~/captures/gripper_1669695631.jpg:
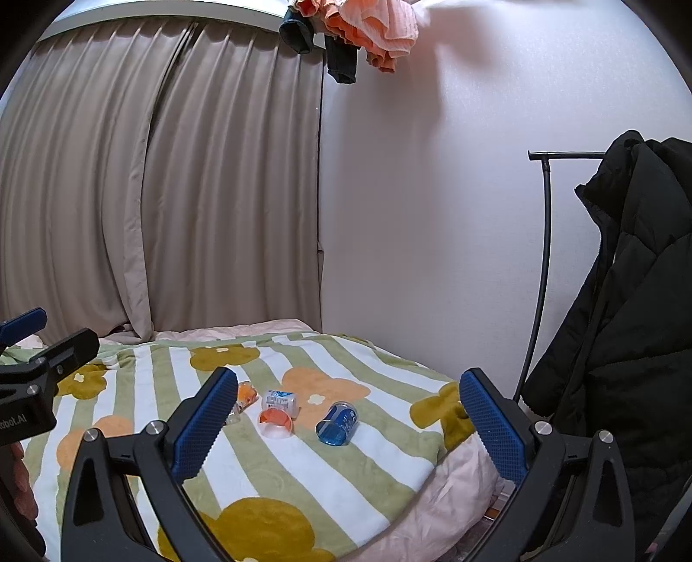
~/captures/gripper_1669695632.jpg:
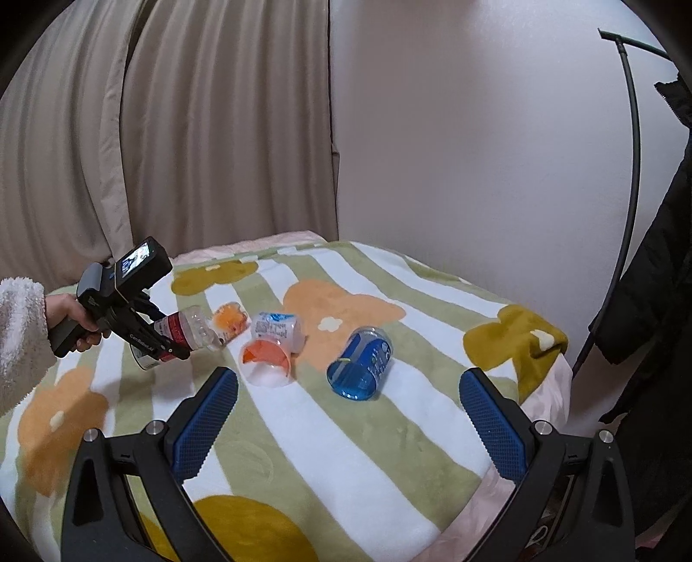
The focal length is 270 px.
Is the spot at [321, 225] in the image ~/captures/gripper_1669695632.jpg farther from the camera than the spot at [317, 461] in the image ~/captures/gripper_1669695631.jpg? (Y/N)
Y.
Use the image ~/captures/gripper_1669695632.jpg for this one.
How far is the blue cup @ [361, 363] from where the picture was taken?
About 0.300 m.
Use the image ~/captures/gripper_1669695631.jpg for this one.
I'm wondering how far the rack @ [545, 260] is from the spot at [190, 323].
About 1.411 m.
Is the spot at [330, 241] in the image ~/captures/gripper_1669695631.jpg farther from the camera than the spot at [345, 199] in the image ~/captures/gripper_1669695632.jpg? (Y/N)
Y.
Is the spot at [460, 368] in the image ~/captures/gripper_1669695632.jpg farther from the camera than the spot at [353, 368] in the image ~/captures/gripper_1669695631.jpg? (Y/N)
N.
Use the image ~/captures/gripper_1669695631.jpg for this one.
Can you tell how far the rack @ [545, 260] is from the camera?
About 0.441 m.
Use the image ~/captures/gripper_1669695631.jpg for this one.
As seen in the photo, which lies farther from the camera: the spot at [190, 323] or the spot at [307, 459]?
The spot at [190, 323].
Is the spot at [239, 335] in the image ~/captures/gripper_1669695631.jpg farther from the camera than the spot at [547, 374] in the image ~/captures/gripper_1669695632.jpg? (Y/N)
Y.
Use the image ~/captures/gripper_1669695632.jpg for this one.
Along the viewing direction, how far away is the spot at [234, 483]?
About 0.201 m.
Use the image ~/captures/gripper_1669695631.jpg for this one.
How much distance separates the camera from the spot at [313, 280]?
About 1.449 m.
